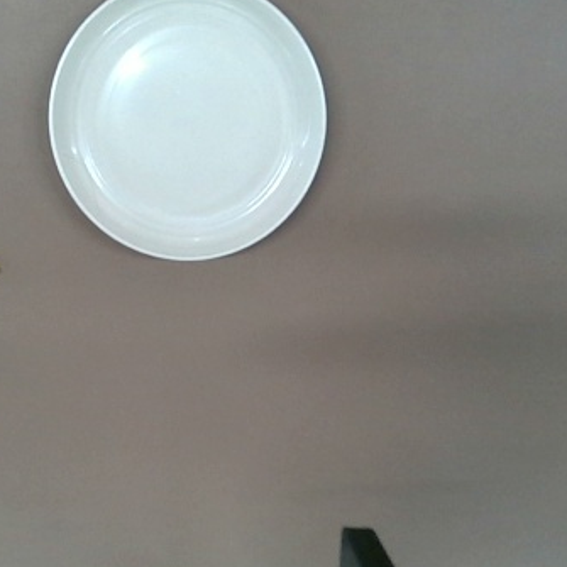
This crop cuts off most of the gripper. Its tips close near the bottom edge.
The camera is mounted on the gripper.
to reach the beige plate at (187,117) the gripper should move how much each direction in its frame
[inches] right: 0.3, up: 6.3, forward: 13.4
